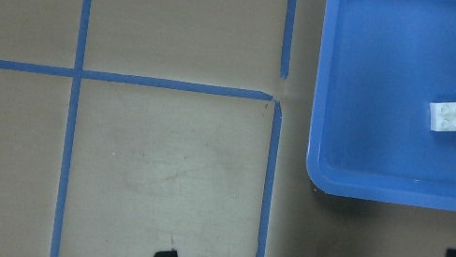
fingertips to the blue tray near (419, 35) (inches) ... 15.8
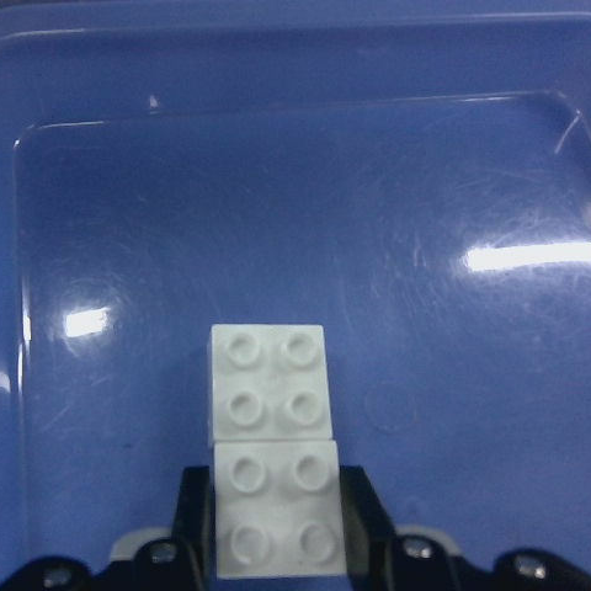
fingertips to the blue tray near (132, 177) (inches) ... 4.5
